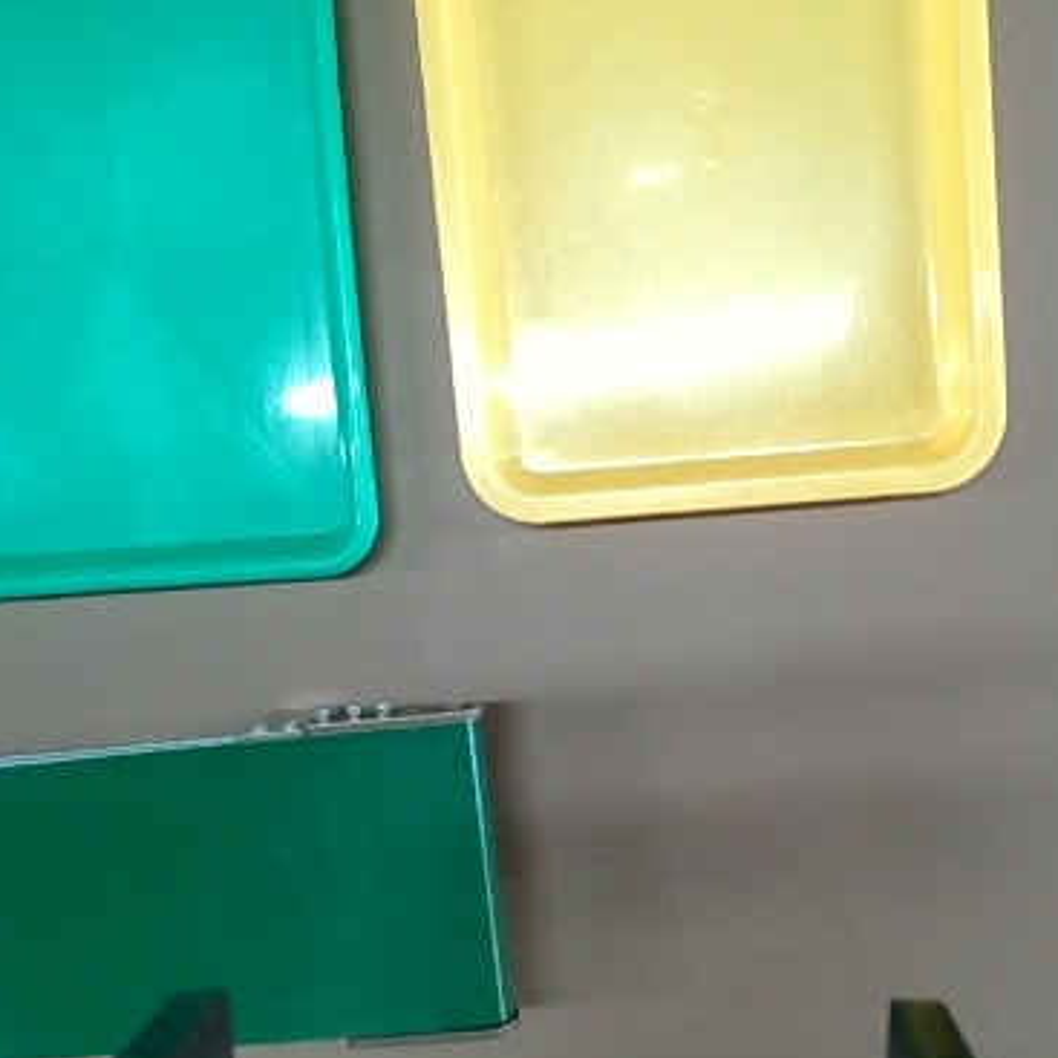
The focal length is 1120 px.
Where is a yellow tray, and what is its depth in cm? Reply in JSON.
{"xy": [716, 148], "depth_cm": 55.0}
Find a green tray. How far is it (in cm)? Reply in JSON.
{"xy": [82, 119], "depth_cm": 55.8}
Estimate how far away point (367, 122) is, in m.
0.554
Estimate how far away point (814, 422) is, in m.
0.564
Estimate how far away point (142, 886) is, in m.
0.531
